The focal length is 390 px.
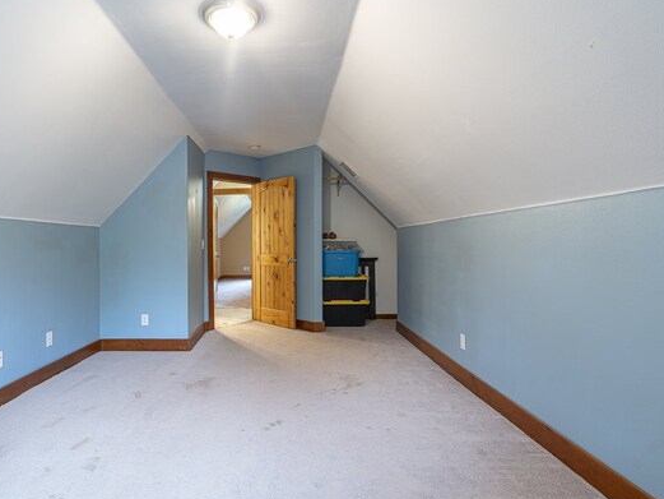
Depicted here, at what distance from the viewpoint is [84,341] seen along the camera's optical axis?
3.53m

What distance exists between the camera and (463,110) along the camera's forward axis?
2059mm

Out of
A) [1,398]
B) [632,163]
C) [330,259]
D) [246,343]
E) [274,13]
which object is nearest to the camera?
[632,163]

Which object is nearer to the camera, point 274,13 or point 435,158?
point 274,13

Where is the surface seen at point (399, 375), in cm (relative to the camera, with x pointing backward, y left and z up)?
(-325, -54, -103)

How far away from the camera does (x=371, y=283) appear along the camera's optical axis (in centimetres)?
544

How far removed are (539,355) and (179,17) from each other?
2665 mm

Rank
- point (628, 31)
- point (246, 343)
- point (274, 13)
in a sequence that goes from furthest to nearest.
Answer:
point (246, 343) → point (274, 13) → point (628, 31)

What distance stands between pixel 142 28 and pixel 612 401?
295 centimetres

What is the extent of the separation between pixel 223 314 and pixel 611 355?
5058 millimetres

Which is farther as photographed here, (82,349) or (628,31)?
(82,349)

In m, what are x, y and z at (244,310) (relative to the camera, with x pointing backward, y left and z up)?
(-6.25, 1.43, -0.99)

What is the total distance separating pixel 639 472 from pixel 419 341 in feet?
8.09

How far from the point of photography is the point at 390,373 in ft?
10.8

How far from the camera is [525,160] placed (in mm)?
1992

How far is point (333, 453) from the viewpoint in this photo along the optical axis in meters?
2.03

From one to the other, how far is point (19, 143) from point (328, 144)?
2940 mm

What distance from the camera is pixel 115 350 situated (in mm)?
3812

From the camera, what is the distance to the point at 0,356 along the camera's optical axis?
2.46 meters

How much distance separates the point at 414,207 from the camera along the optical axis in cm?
386

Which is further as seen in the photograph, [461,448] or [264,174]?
[264,174]

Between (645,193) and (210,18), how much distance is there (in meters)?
2.14

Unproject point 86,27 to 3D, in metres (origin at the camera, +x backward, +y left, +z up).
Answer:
(-1.94, 1.28, 1.16)
